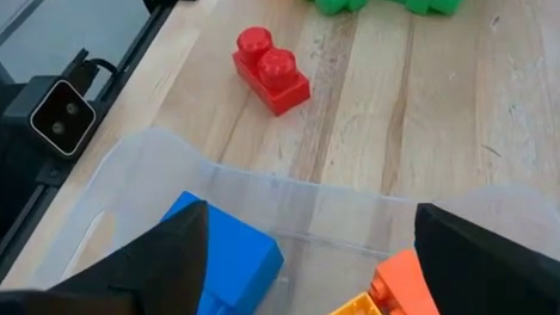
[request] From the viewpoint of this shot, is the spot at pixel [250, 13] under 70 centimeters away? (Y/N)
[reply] Y
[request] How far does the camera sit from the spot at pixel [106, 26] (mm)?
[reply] 1759 millimeters
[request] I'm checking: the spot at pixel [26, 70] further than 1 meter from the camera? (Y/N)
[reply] Y
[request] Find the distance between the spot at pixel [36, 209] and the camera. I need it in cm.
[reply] 27.2 centimeters
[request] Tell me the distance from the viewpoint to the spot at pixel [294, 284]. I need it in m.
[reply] 0.218 meters
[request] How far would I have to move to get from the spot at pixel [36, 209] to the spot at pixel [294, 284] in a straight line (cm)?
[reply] 19.3 centimeters
